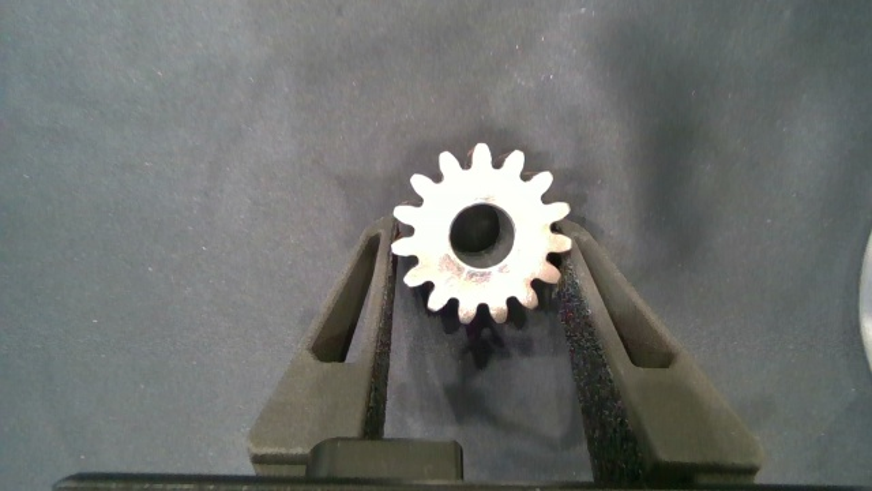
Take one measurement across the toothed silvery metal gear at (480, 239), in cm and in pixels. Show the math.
Actual size ≈ 3.9 cm
Endpoints: (477, 145), (483, 304)
Apparent size = √((483 - 477)² + (304 - 145)²) = 159 px
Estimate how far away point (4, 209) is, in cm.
13.6
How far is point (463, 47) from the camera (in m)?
0.129
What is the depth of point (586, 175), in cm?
13.3
